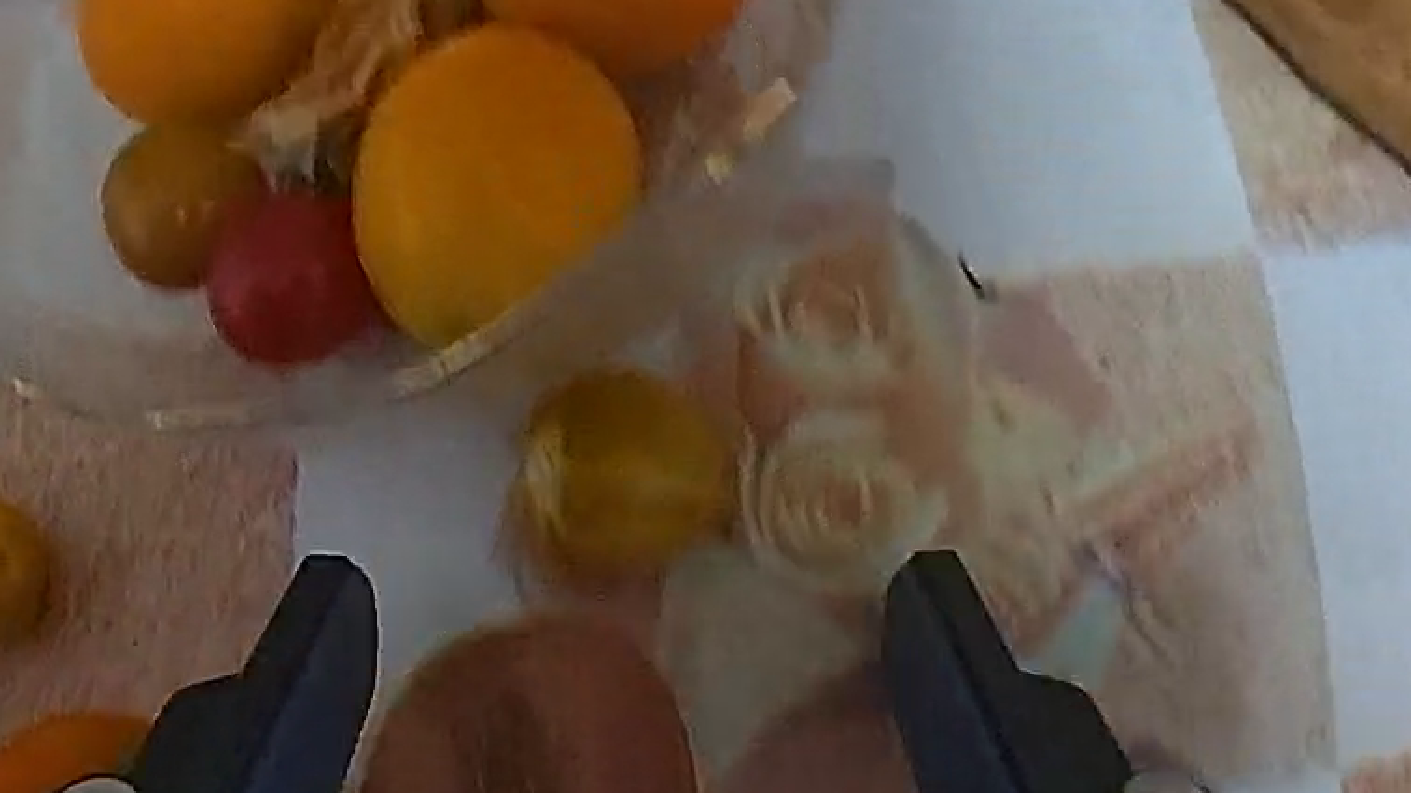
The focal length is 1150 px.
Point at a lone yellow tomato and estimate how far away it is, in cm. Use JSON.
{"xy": [622, 471], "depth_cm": 11.9}
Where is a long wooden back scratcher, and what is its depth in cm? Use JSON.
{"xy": [1365, 28], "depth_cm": 12.8}
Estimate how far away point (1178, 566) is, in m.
0.120
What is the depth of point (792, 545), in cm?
13.0
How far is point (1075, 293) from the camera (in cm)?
13.4
